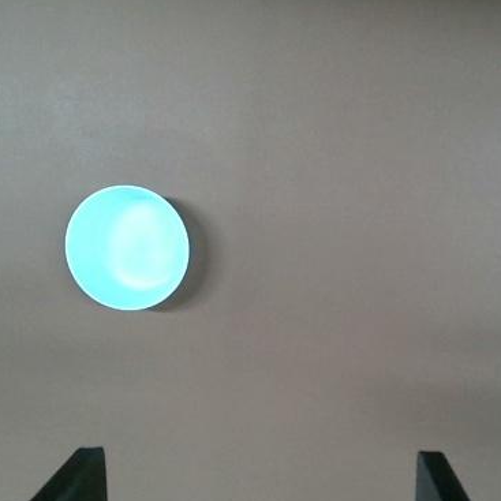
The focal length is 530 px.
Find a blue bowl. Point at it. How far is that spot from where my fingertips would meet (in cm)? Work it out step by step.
Where the fingertips would meet: at (266, 463), depth ≈ 16.4 cm
Blue bowl: at (126, 242), depth ≈ 53.7 cm
Ahead = object depth - fingertip depth = 53.7 - 16.4 = 37.3 cm
Right of the fingertips ≈ -16.7 cm
Down from the fingertips ≈ -8.9 cm
Total distance = sqrt(ahead^2 + right^2 + down^2) = sqrt(37.3^2 + (-16.7)^2 + (-8.9)^2) = 41.8 cm
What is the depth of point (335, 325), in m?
0.55
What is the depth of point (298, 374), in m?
0.56
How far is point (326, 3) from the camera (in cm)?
51.2
